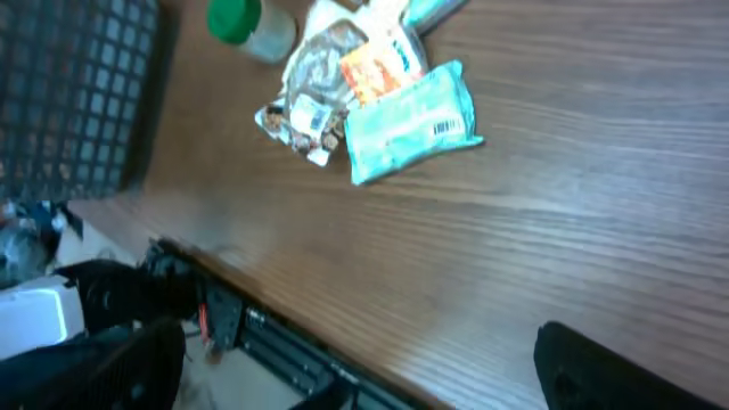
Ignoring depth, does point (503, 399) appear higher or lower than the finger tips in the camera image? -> Lower
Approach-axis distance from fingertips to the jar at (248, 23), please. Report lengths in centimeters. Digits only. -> 37.2
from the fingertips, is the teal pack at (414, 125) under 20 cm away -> No
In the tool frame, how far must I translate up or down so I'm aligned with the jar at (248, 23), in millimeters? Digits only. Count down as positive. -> -83
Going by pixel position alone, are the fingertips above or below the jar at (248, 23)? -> Below
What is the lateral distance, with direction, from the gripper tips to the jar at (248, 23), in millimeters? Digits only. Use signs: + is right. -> -125
